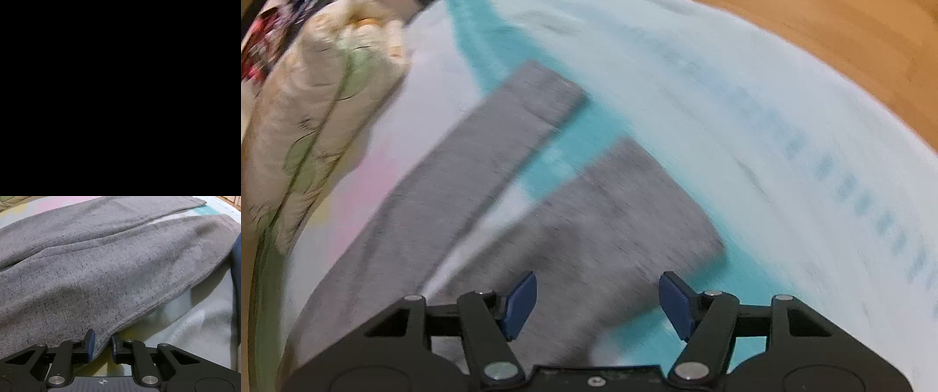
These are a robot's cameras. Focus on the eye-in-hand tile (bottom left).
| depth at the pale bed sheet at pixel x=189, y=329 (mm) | 167 |
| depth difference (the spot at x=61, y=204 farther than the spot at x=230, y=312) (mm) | 206 |
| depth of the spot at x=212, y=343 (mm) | 157 |
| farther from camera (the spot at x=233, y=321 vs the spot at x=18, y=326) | spot at x=233, y=321 |
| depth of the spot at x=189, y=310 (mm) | 183 |
